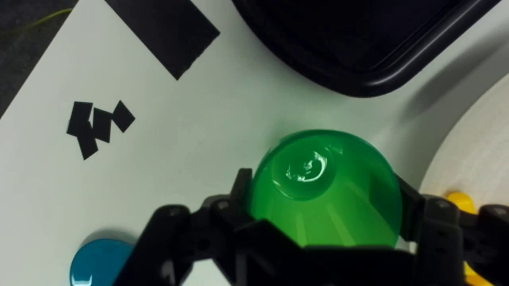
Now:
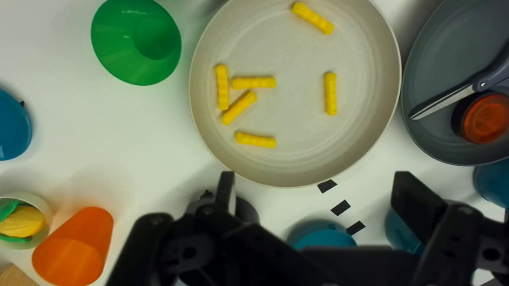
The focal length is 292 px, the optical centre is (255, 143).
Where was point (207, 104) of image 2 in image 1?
hidden
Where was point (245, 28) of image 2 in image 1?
[498, 123]
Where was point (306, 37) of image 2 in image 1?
out of view
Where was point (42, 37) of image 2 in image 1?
[182, 176]
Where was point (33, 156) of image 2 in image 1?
out of view
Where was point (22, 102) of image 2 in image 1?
hidden
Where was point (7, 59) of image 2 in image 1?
[143, 207]
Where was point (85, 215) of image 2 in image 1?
out of view
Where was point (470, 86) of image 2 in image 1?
out of view
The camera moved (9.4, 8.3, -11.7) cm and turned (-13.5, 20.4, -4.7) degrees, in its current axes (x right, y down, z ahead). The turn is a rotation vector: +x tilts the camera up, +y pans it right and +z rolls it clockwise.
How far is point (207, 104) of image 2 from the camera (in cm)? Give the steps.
In image 1: hidden, so can't triangulate
Depth ≈ 35.9 cm
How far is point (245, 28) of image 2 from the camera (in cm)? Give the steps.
In image 1: (498, 123)
Lens distortion: small
With the camera's turn undone = (498, 123) rotated by (13.5, -20.4, 4.7) degrees = (365, 75)
Shift in x = 365 − 245 = 120 px
Pixels from centre = 365 − 255 = 110 px
Depth = (focal length × move right − pixels from centre × move ahead) ÷ shift = (292 × 9.4 − 110 × (-11.7)) ÷ 120 = (2744.8 − (-1287)) ÷ 120 = 4031.8 ÷ 120 = 33.6 cm
